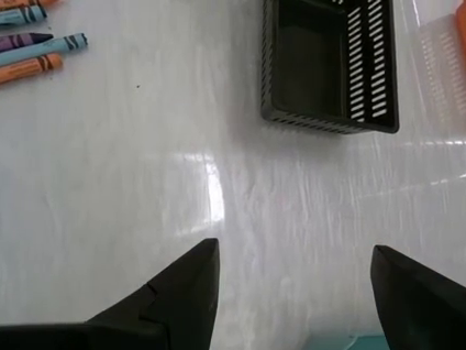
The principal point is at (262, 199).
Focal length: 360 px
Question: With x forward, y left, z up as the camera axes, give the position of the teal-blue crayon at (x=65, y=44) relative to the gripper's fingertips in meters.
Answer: [0.130, 0.145, 0.124]

